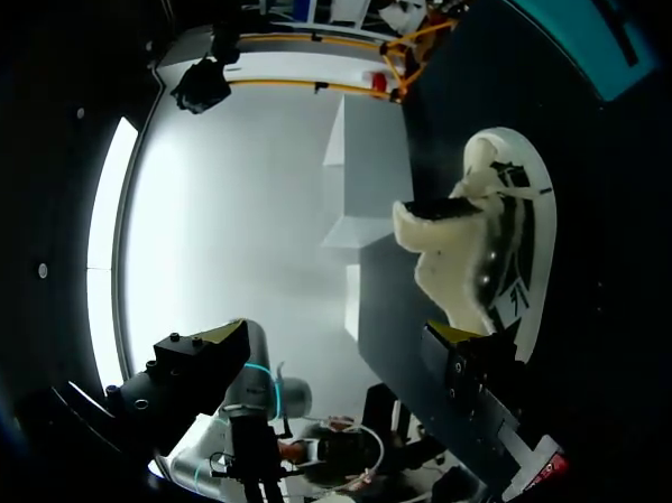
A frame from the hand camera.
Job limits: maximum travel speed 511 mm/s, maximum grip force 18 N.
How far away does the surface at (242, 253) sit from the point where this was shot?

The depth is 1.56m.

Depth of the shoe at (487, 240) from the viewer?

The camera is 0.15m from the shoe at (487, 240).

Guess how far the surface at (319, 382) is from the lens.

Looks like 1.53m.

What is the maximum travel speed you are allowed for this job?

The maximum travel speed is 511 mm/s.

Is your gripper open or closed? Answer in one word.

Open

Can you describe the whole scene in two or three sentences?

Two black gripper fingers with yellowish tips reach in from the lower part of the view, and a cream and black item that looks like a shoe lies on a dark surface to the right. Pale grey panels fill the middle, with a bright light strip to the left. Orange tubing runs along the top, and parts of a robot arm and some cables show at the bottom.

What depth would a depth sensor at the camera report for the surface at (139, 243)?

The camera is 1.47m from the surface at (139, 243).

